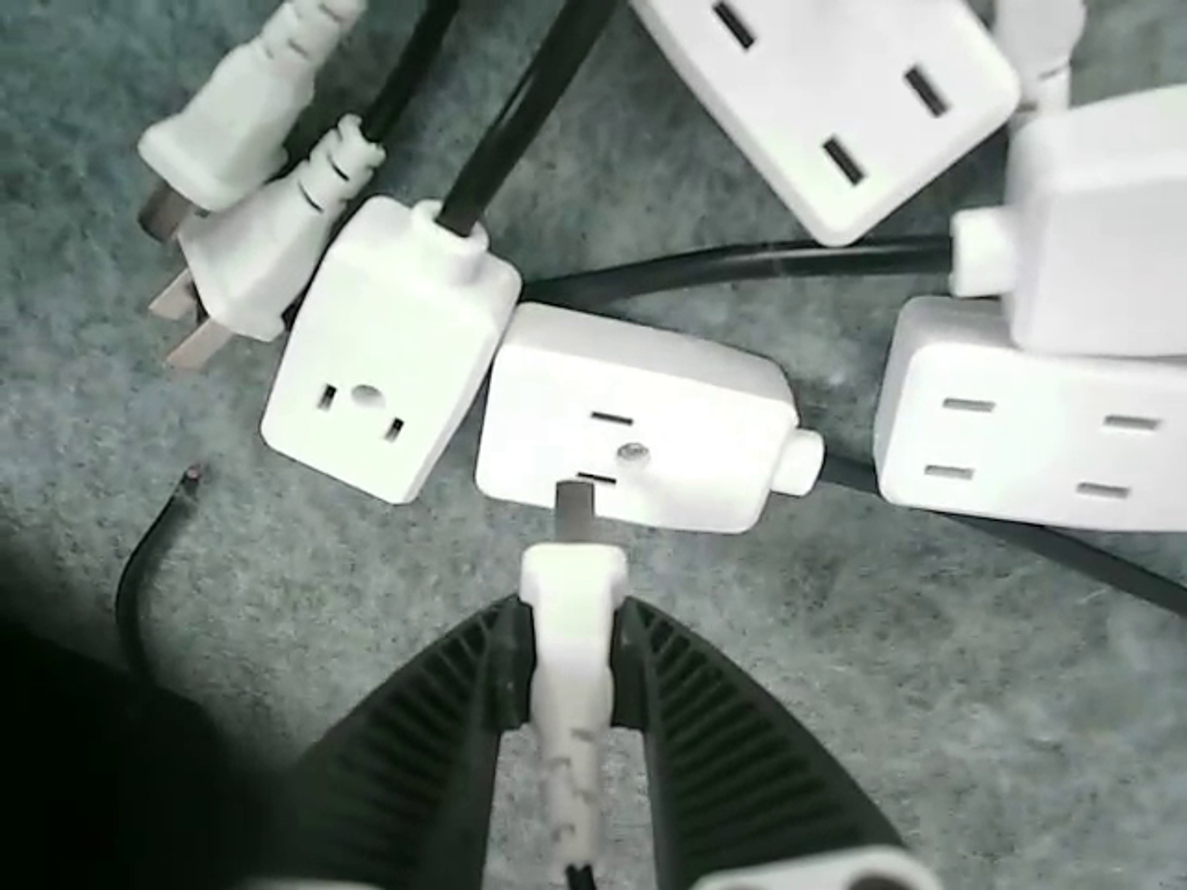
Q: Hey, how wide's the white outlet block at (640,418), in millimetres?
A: 35 millimeters
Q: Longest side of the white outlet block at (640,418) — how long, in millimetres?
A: 59 millimeters
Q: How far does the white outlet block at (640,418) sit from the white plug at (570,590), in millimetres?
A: 34 millimeters
